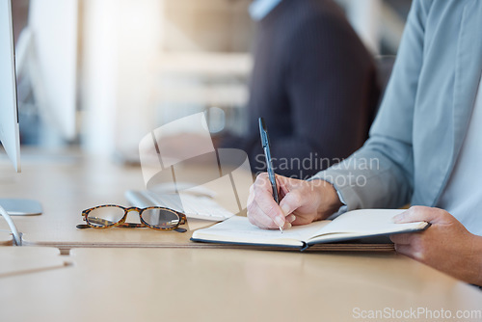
Estimate the distance between the camera and the black pen seen at x=268, y=159. [millimetres]
approx. 892 mm
From the camera, how far is the eyeglass frame seen at x=132, y=225? [millimetres]
approx. 907 mm
Distance of the open notebook seen at x=310, y=230 from the lens? [millimetres]
approx. 869 mm
Is the point at x=351, y=201 or is the point at x=434, y=221 the farther one from the camera?
the point at x=351, y=201
From the camera's point of view, is the point at x=319, y=197 more than 500 mm away? Reply YES or NO.
YES
